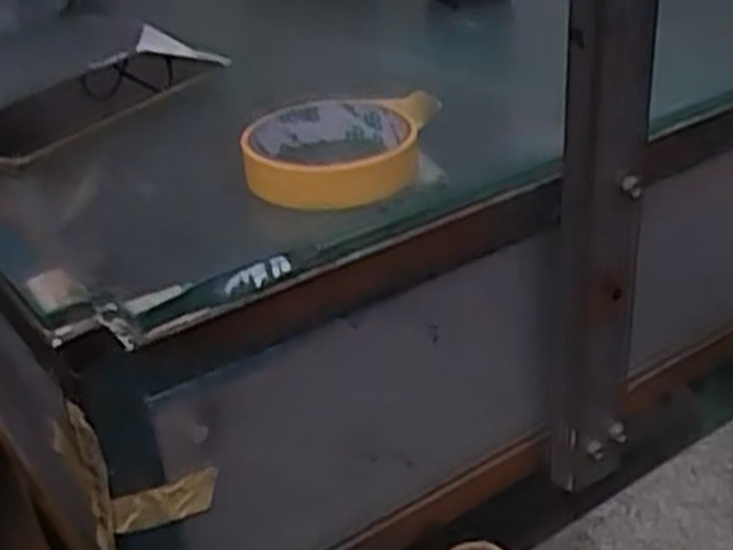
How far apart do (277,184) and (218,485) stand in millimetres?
138

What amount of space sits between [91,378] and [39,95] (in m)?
0.38

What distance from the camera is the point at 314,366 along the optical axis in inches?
17.59

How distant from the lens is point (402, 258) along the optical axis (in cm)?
45.2

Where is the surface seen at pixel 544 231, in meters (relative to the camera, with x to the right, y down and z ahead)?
(0.089, -0.022, 0.507)

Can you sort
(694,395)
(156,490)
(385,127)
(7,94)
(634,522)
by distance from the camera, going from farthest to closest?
1. (694,395)
2. (7,94)
3. (634,522)
4. (385,127)
5. (156,490)

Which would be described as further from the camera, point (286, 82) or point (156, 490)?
point (286, 82)

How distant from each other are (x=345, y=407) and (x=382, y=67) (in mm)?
301

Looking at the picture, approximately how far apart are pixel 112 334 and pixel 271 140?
0.16m

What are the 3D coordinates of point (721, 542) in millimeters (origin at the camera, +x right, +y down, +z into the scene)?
(209, 158, 590)

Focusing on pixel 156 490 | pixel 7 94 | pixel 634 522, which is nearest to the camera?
pixel 156 490

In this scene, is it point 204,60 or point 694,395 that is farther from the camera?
point 694,395

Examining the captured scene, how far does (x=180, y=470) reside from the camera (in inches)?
16.83

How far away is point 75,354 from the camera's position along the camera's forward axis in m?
0.39

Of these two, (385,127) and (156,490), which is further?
(385,127)

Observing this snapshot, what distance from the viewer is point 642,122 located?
0.51 metres

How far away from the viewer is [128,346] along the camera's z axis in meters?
0.40

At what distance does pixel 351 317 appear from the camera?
44.8cm

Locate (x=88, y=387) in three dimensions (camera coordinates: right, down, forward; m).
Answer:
(-0.109, 0.044, 0.395)

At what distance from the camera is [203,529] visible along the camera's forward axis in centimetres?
44.7

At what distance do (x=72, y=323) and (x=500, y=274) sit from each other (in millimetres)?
211

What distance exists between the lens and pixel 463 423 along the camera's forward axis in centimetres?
53.0
